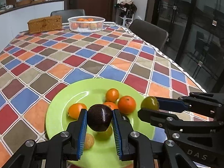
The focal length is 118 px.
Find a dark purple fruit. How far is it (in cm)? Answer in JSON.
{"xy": [99, 118], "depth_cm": 10.7}
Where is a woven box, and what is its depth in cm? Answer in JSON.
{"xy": [45, 23], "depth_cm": 68.8}
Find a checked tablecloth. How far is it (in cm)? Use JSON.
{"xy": [62, 59], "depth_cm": 41.8}
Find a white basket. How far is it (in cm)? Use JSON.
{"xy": [86, 23], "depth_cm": 67.0}
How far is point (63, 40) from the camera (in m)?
0.576
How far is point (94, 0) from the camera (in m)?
1.866
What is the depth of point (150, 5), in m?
1.408
